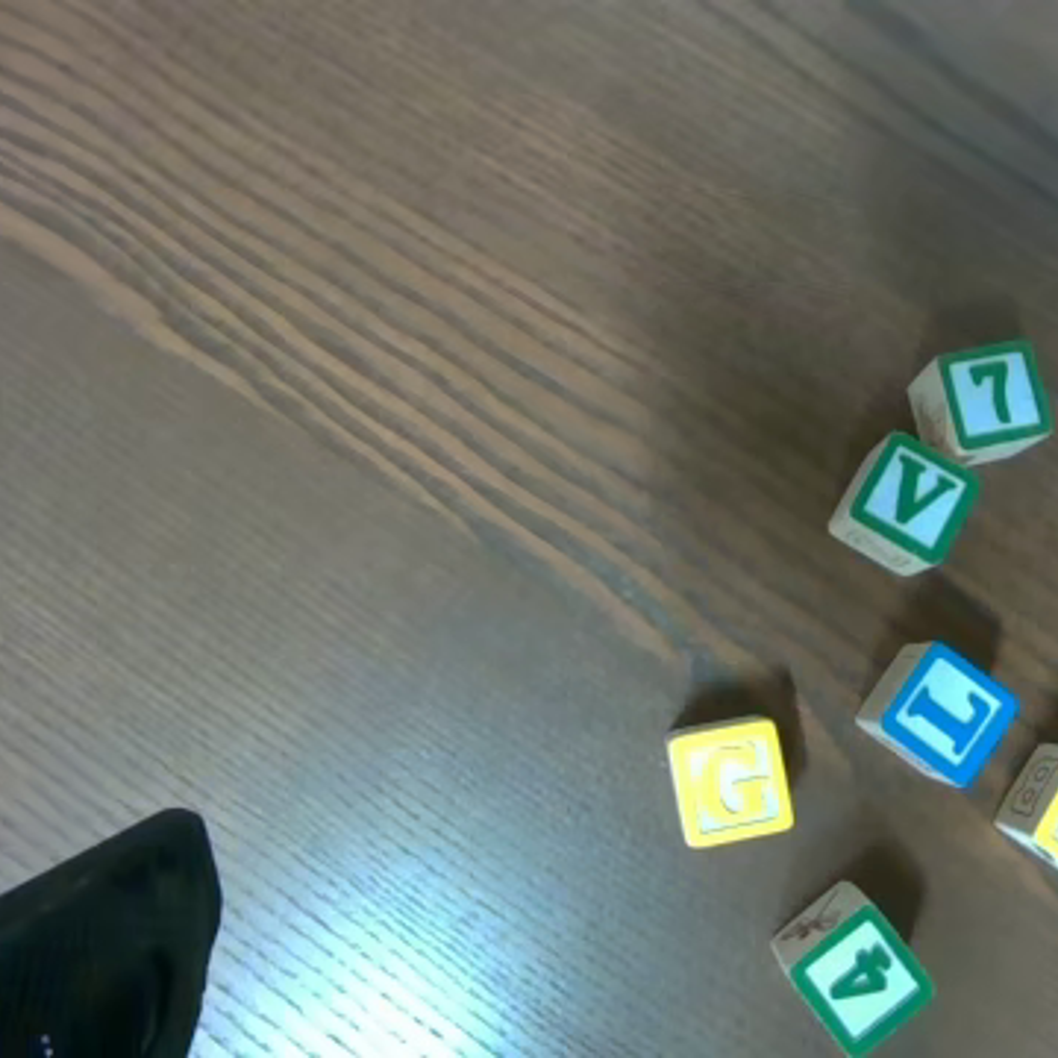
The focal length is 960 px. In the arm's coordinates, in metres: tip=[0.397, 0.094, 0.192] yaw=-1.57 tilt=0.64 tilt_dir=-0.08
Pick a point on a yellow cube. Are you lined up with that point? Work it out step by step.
Yellow cube: pixel (724, 753)
Spot straight below the gripper: (624, 755)
Error right in the image ≈ 0.027 m
Error up in the image ≈ 0.002 m
Image right, in the arm's axes = (cos(yaw), sin(yaw)) = (cos(-1.57), sin(-1.57)) = (0.001, -1.000)
Image up, in the arm's axes = (-sin(yaw), cos(yaw)) = (1.000, 0.001)
Move = error right · image right + error up · image up = 0.027 · (0.001, -1.000) + 0.002 · (1.000, 0.001) = (0.002, -0.027) m
Target = tip + move = (0.397, 0.094) + (0.002, -0.027) = (0.399, 0.067) m
Distance to move = √(0.002² + (-0.027)²) = 0.027 m
Lined up (within 0.02 m)? 0.027 ≥ 0.02, so no
